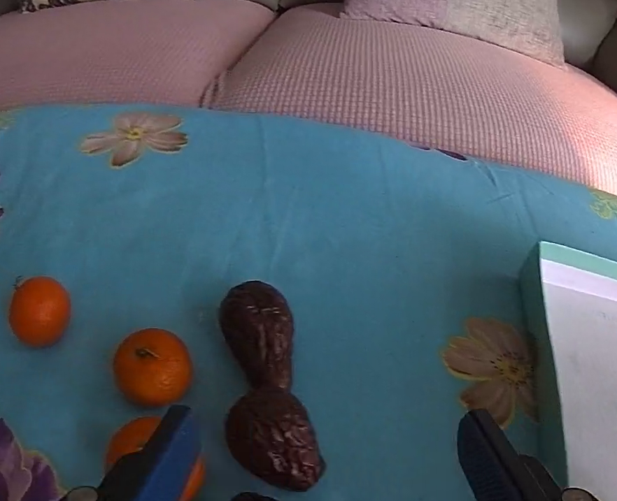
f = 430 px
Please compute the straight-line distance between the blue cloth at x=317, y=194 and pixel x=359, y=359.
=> Roughly 12.4 centimeters.
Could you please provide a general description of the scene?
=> Several orange citrus fruits and dark brown, wrinkled objects rest on a blue cloth decorated with flowers. A light-coloured box or tray with a green rim is partly visible on the right, and a pink-covered sofa stands in the background. The dark tips of a gripper appear at the lower edge of the view.
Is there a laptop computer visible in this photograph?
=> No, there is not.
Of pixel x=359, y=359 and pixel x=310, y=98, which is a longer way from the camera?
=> Pixel x=310, y=98 is more distant.
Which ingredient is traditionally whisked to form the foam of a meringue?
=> Egg whites.
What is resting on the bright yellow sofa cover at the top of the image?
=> The sofa cover is pink, not yellow; a cushion rests on it.
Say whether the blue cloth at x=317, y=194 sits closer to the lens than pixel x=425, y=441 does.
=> No
